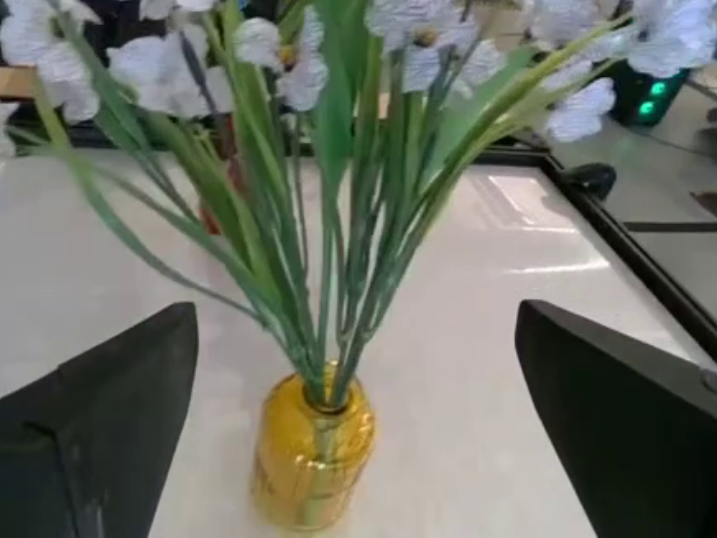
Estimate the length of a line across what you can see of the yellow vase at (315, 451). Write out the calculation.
Physical span ~ 5.8 cm
Opposite edges: (257, 442), (365, 460)
Span in the image = sqrt((365 - 257)**2 + (460 - 442)**2) = 109 px
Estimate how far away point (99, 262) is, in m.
0.446
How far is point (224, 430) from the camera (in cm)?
34.7
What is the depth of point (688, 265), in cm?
218.3
